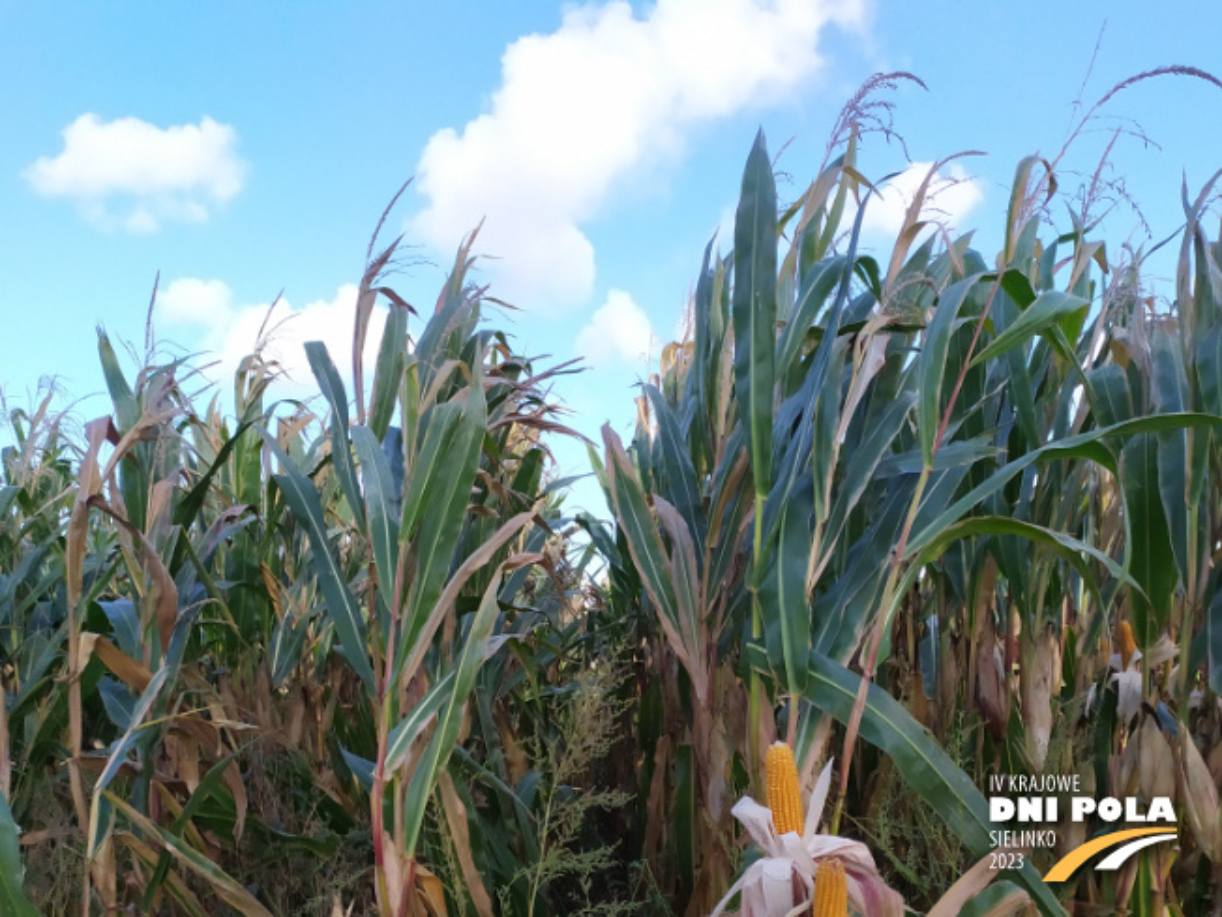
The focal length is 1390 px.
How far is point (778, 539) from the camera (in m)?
2.065
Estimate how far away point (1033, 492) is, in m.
2.421
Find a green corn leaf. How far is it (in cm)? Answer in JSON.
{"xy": [756, 312], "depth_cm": 210.4}
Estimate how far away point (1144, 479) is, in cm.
224.7
